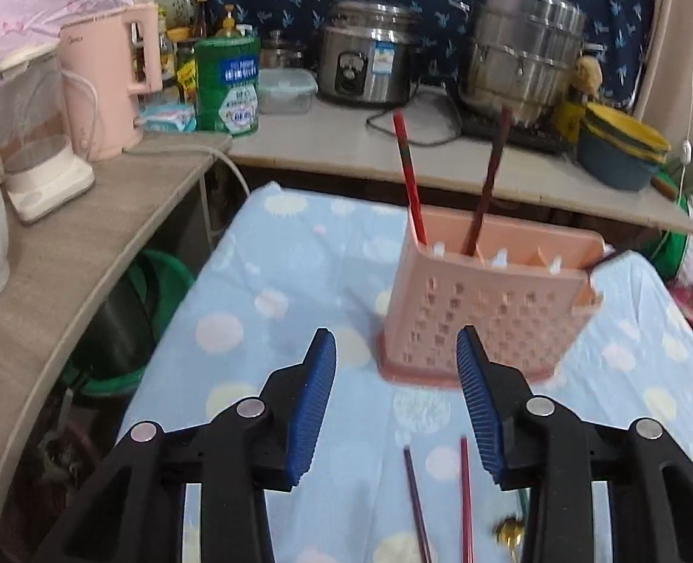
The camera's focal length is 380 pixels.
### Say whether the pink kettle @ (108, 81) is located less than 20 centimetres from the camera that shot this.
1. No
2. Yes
1

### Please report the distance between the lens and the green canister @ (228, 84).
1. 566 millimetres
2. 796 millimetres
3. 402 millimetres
1

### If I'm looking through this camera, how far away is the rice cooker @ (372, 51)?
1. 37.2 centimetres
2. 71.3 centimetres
2

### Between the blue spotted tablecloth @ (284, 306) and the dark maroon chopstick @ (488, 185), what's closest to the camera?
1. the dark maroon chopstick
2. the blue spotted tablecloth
1

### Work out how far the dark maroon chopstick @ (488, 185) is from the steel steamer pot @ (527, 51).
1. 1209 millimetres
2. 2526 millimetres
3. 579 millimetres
3

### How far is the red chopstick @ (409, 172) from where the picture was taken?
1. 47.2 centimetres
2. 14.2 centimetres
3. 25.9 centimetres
3

